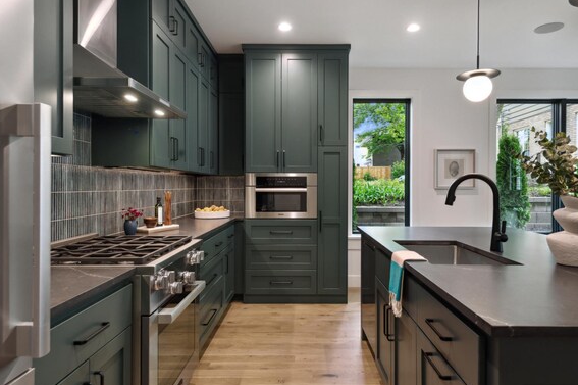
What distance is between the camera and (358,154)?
4.61 meters

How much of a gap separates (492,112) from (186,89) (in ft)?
12.3

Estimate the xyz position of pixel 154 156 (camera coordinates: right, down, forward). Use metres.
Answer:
(-0.89, -0.24, 2.36)

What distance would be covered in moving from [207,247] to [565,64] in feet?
15.7

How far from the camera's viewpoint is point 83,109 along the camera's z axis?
2.12 meters

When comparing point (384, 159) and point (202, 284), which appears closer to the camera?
point (202, 284)

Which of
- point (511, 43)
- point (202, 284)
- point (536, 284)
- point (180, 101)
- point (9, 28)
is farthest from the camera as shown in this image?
point (511, 43)

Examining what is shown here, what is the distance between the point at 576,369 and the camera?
80 centimetres

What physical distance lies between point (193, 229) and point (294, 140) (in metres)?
1.52

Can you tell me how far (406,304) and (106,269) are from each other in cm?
127

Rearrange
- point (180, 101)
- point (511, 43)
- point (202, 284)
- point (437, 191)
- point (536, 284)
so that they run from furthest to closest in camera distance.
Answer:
point (437, 191) → point (511, 43) → point (180, 101) → point (202, 284) → point (536, 284)

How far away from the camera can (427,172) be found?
446 cm

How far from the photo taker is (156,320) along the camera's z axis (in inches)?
60.7

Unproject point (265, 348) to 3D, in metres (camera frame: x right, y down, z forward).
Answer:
(-0.18, 1.19, 2.68)

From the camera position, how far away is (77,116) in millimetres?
2142

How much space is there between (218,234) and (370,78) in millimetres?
2867

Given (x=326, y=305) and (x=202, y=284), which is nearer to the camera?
(x=202, y=284)

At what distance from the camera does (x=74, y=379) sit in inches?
42.8

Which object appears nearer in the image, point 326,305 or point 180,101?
point 180,101

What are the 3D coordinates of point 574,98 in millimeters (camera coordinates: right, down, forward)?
(3723, -1222, 4432)

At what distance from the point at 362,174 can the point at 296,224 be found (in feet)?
4.60

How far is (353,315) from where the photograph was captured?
3.38 metres

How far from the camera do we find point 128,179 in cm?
268
